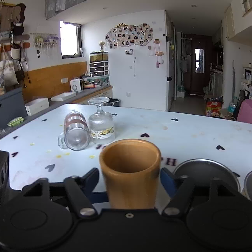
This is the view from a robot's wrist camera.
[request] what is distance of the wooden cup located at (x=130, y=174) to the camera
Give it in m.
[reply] 0.13 metres.
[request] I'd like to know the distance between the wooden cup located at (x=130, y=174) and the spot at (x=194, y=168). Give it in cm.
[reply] 8 centimetres.
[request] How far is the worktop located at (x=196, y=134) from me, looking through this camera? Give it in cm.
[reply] 42 centimetres.
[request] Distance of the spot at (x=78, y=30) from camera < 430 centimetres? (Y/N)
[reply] Y.
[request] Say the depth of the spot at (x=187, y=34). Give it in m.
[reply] 3.31 metres.
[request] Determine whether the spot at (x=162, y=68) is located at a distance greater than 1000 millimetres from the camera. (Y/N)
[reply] Y.
